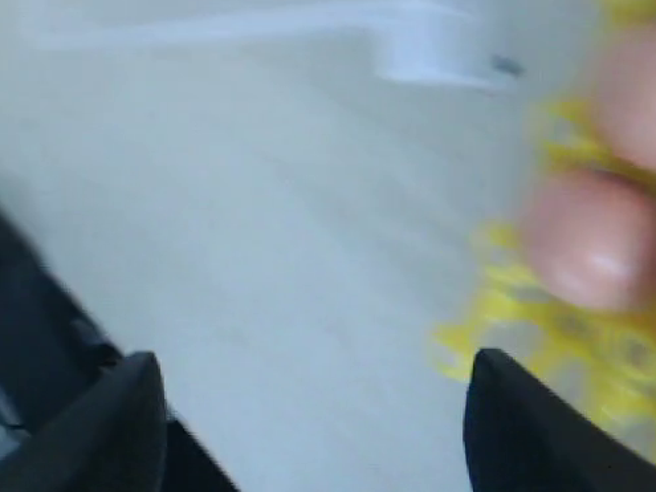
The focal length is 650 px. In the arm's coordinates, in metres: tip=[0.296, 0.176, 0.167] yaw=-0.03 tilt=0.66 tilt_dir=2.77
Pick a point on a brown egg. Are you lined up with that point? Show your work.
Brown egg: pixel (597, 243)
Going straight down, the gripper lands at: (565, 254)
Error right in the image ≈ 0.026 m
Error up in the image ≈ 0.017 m
Image right, in the arm's axes = (cos(yaw), sin(yaw)) = (cos(-0.03), sin(-0.03)) = (1.000, -0.030)
Image up, in the arm's axes = (-sin(yaw), cos(yaw)) = (0.030, 1.000)
Move = error right · image right + error up · image up = 0.026 · (1.000, -0.030) + 0.017 · (0.030, 1.000) = (0.027, 0.016) m
Target = tip + move = (0.296, 0.176) + (0.027, 0.016) = (0.323, 0.192) m
Distance to move = √(0.027² + 0.016²) = 0.031 m
Lined up (within 0.02 m)? 0.031 ≥ 0.02, so no
